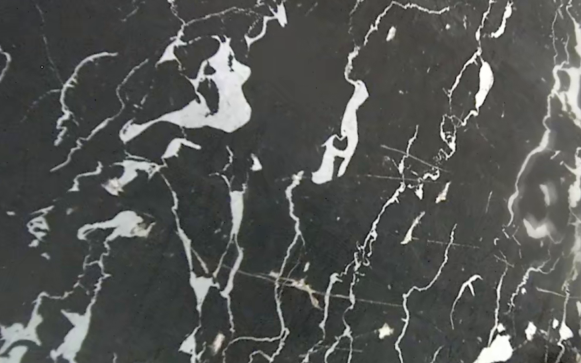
Input: how far apart the point at (525, 93) and the point at (51, 334)
Measure in mm. Use a full sentence.
Output: The point at (525, 93) and the point at (51, 334) are 236mm apart.
Input: What's the distance to the point at (520, 249) from the camera position in mm? Use a full sentence.
Output: The camera sees the point at (520, 249) at a depth of 202mm.
Input: What's the as-the-crow-flies distance from the point at (393, 277) to the point at (397, 232) in mm? Use a full sentence.
Output: Measured point to point, the point at (393, 277) and the point at (397, 232) are 20mm apart.
Input: What's the depth to the point at (497, 60) in mm? Use a full sentence.
Output: The photo places the point at (497, 60) at a depth of 234mm.
Input: I'd like to know which is nearer the camera: the point at (51, 334) or the point at (511, 193). Use a full sentence.
Output: Of the two, the point at (51, 334) and the point at (511, 193), the one nearest the camera is the point at (51, 334).
Input: I want the one farther from the camera, the point at (525, 93) or the point at (393, 277). Use a full sentence.
Output: For the point at (525, 93) versus the point at (393, 277), the deeper object is the point at (525, 93).
Input: Could you estimate how far the point at (397, 232) is from the camera in mm? Use a full sentence.
Output: The point at (397, 232) is at a depth of 199mm.
